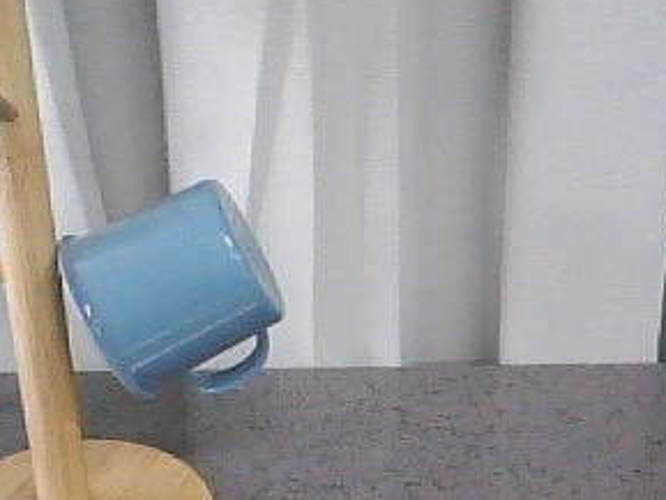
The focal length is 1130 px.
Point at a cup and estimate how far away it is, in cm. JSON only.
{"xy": [173, 284], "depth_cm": 44.5}
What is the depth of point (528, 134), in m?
0.60
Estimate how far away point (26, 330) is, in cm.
46.8
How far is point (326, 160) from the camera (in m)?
0.60
